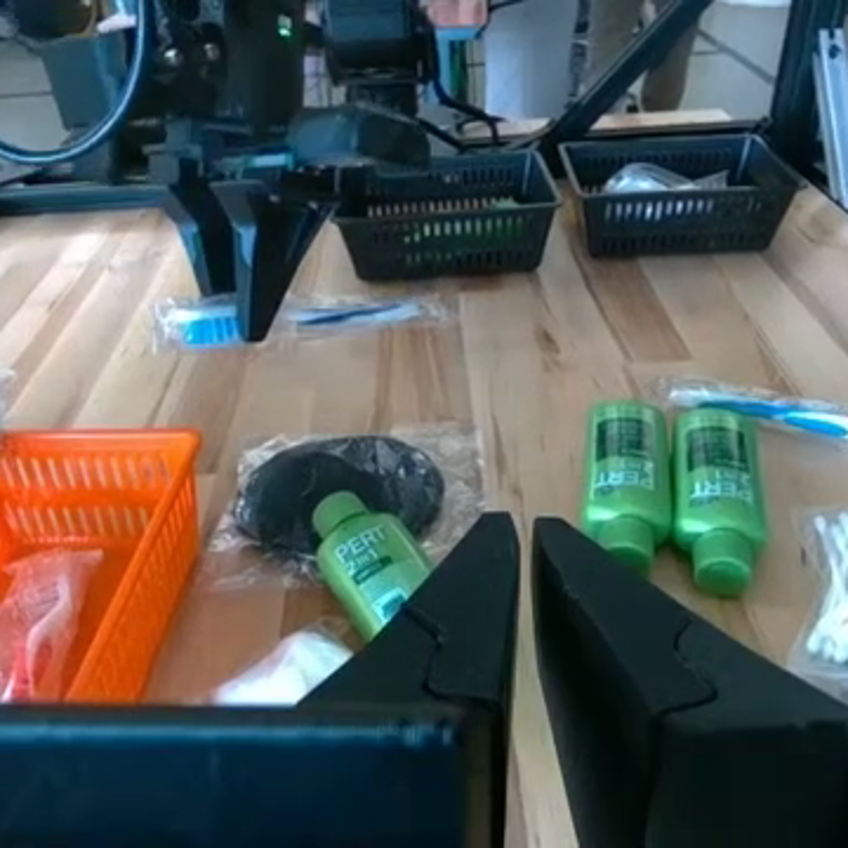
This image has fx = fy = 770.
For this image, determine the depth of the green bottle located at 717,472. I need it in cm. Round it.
roughly 33 cm
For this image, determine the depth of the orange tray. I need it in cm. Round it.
roughly 33 cm
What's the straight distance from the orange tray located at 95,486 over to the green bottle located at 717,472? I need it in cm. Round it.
roughly 27 cm
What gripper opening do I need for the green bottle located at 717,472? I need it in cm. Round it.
roughly 4 cm
